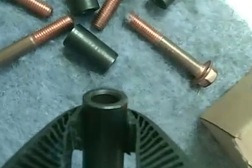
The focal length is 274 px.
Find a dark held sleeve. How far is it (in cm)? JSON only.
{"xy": [104, 140], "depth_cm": 11.2}
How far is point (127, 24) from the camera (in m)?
0.192
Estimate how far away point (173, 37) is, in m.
0.198
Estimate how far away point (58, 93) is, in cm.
19.0
